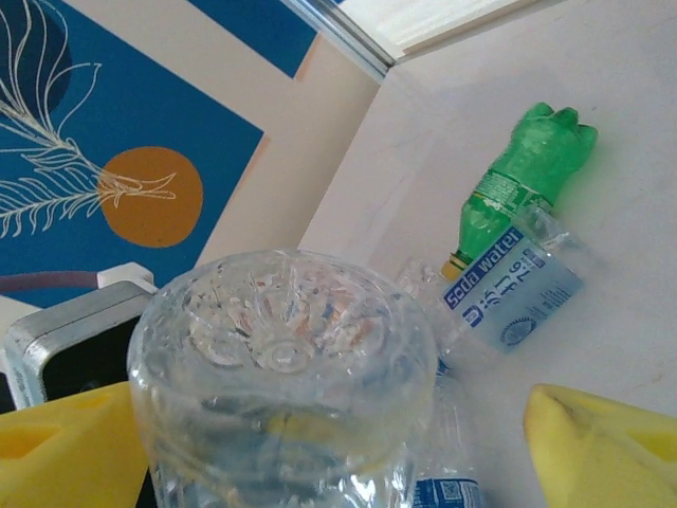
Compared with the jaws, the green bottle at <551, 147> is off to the right.
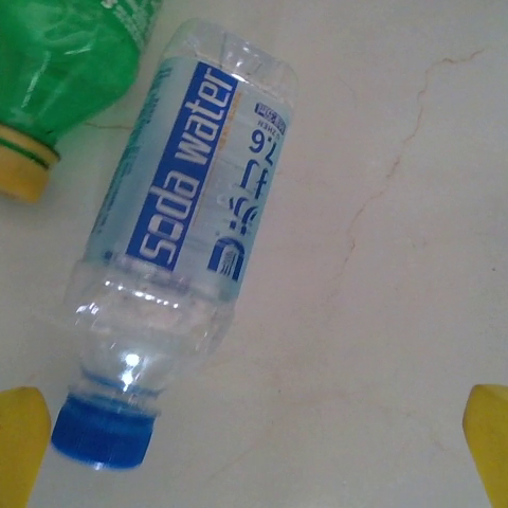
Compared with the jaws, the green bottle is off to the left.
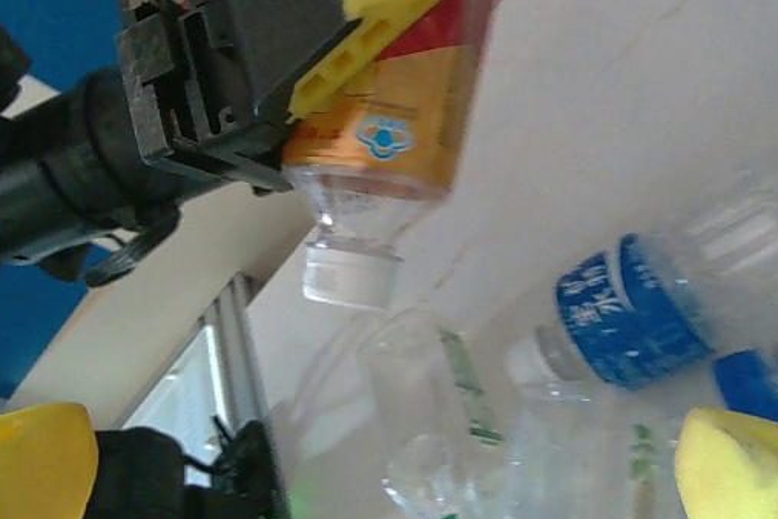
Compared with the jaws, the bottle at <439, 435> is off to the right.
